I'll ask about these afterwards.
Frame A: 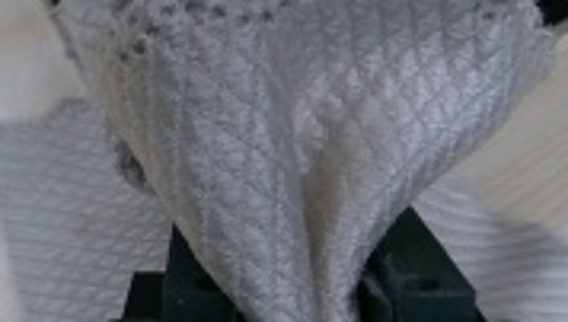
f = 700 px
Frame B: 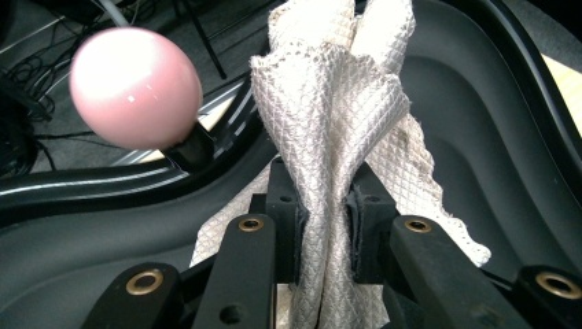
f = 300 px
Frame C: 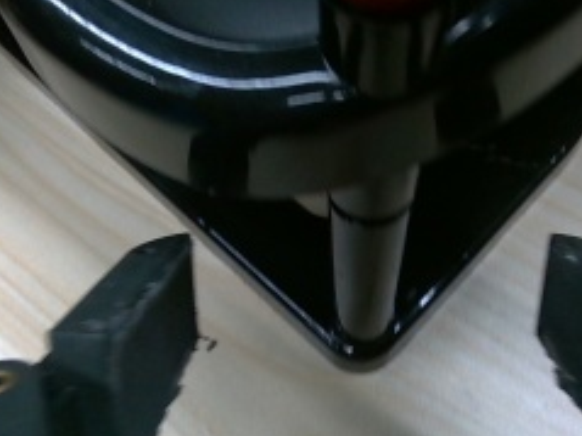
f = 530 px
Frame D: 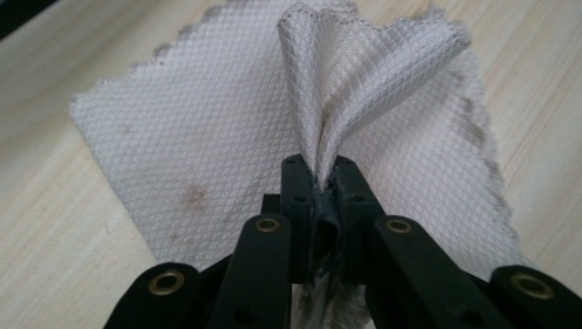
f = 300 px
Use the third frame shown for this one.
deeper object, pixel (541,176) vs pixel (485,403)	Pixel (541,176)
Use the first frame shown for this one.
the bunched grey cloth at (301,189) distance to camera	8 cm
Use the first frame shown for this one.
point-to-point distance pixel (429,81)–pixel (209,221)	3 cm
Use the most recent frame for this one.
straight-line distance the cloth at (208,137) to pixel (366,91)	6 cm
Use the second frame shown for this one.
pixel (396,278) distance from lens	7 cm
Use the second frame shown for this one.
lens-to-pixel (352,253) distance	9 cm
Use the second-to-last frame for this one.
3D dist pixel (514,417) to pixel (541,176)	8 cm
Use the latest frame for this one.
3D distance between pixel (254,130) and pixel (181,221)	4 cm
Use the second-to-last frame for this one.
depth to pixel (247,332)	16 cm
